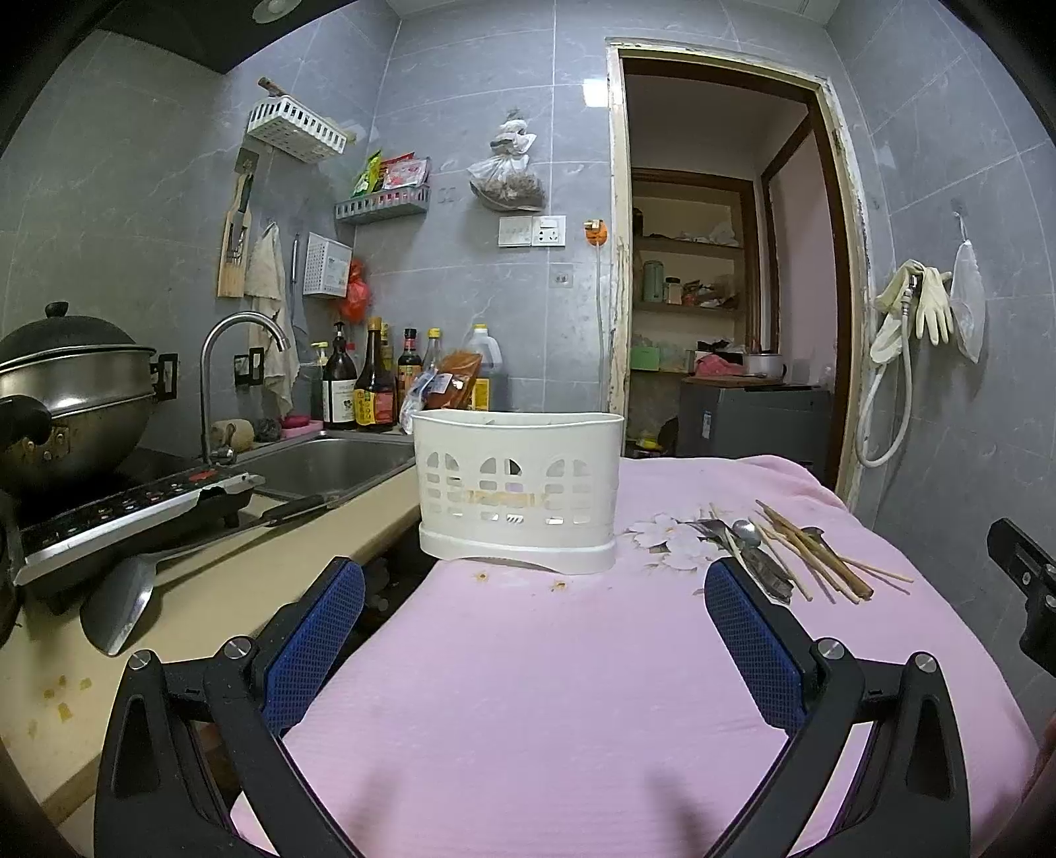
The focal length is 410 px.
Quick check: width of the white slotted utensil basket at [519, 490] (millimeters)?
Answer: 177 mm
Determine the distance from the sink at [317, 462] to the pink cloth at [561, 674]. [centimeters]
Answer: 78.1 cm
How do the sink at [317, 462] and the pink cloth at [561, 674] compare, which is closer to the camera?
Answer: the pink cloth
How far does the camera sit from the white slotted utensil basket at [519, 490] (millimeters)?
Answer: 327 mm
